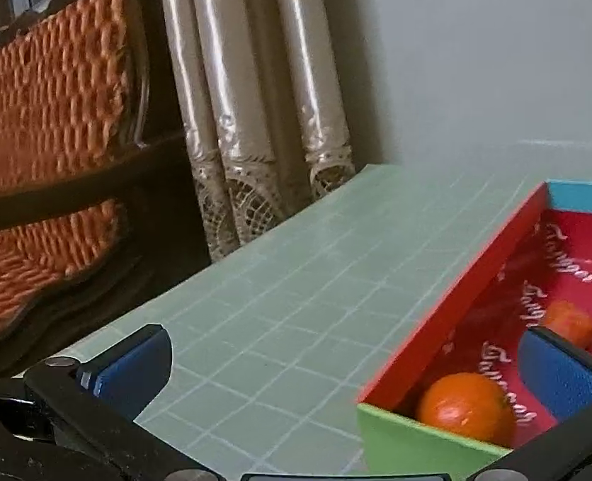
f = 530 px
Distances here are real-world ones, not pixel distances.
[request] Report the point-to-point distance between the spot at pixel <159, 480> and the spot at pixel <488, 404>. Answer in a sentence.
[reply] In the real scene, the spot at pixel <159, 480> and the spot at pixel <488, 404> are separated by 15.0 centimeters, point to point.
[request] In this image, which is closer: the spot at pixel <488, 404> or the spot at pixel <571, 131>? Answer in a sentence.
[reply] Comparing the spot at pixel <488, 404> with the spot at pixel <571, 131>, the nearer to the camera is the spot at pixel <488, 404>.
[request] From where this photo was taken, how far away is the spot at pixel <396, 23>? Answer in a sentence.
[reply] The camera sees the spot at pixel <396, 23> at a depth of 60.5 centimeters.
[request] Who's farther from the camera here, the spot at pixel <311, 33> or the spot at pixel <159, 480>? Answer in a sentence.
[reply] For the spot at pixel <311, 33> versus the spot at pixel <159, 480>, the deeper object is the spot at pixel <311, 33>.
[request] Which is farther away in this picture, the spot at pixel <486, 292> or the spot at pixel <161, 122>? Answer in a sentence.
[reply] Out of the spot at pixel <486, 292> and the spot at pixel <161, 122>, the one further from the camera is the spot at pixel <161, 122>.
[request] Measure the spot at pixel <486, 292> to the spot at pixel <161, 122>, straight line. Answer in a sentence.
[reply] Measured in 3D, the distance from the spot at pixel <486, 292> to the spot at pixel <161, 122> is 60.5 centimeters.
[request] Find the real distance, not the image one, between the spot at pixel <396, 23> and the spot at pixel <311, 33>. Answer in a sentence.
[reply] In the real scene, the spot at pixel <396, 23> and the spot at pixel <311, 33> are separated by 10.7 centimeters, point to point.
